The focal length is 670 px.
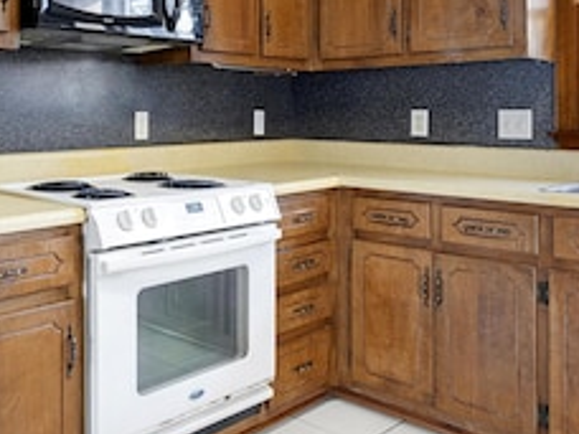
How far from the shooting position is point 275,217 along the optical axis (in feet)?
8.11

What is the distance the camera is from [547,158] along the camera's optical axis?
304cm

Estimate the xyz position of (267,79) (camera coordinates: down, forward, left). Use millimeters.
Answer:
(-706, 3455, 125)

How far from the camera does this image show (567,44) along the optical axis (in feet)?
9.80

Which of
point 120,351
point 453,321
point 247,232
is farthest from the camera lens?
point 453,321

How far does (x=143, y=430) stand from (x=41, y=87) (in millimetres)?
1230

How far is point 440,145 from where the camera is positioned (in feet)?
10.7

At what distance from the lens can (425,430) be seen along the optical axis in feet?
9.41

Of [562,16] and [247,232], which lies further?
[562,16]

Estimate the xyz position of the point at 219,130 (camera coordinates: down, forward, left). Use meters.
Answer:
(-0.42, 3.21, 0.34)

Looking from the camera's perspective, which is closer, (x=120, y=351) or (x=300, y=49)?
(x=120, y=351)

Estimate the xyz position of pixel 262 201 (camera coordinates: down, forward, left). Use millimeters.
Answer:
(-61, 2399, 111)

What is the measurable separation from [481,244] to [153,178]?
1166 millimetres

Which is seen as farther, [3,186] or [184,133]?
[184,133]

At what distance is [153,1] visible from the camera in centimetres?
224

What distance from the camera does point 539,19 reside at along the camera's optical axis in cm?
284

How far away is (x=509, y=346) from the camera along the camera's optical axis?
267 cm

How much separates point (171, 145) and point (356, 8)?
103cm

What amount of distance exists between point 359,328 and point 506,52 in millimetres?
1220

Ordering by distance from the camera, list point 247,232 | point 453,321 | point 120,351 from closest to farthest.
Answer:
point 120,351 → point 247,232 → point 453,321

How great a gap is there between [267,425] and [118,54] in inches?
60.3

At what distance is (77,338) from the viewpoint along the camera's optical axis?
6.05ft

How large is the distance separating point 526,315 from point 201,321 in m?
1.08
